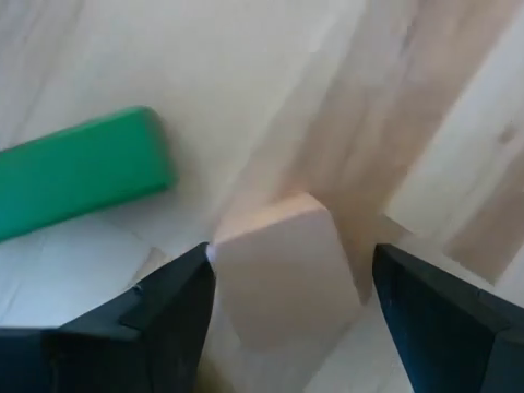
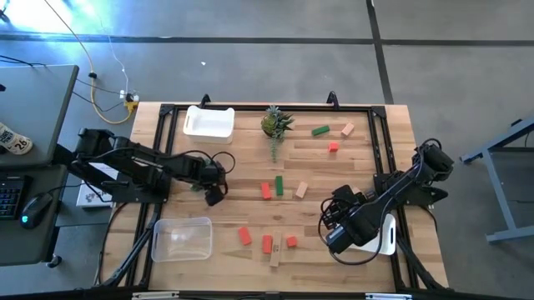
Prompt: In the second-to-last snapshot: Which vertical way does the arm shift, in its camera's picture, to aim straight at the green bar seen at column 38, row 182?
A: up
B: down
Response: A: up

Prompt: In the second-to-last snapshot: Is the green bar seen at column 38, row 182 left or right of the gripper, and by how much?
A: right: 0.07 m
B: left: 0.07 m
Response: B: left: 0.07 m

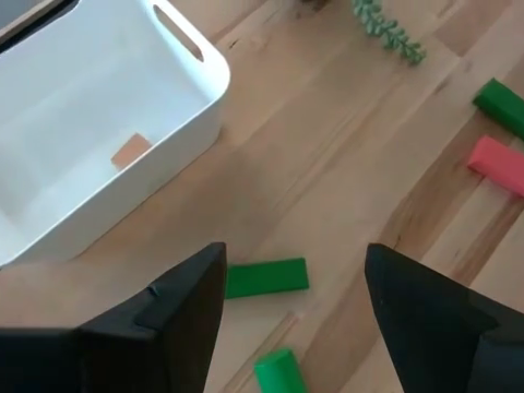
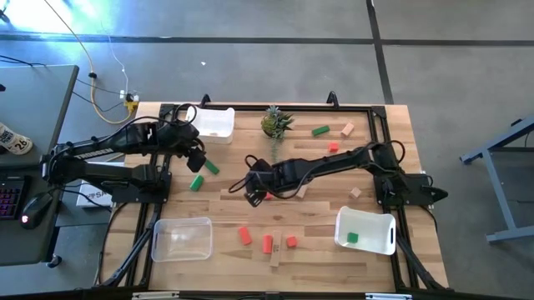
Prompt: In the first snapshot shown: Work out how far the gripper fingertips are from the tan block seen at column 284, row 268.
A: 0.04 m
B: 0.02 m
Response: B: 0.02 m

